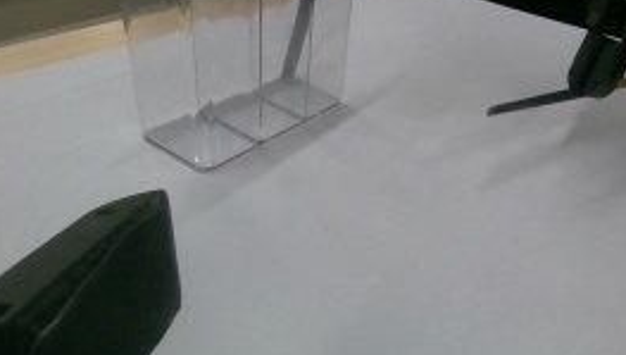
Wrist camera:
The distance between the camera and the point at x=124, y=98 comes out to 35.7 cm.
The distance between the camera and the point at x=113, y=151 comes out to 30.8 cm.
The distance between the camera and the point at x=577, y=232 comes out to 26.5 cm.
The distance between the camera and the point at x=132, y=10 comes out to 26.9 cm.
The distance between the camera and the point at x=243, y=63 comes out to 27.9 cm.
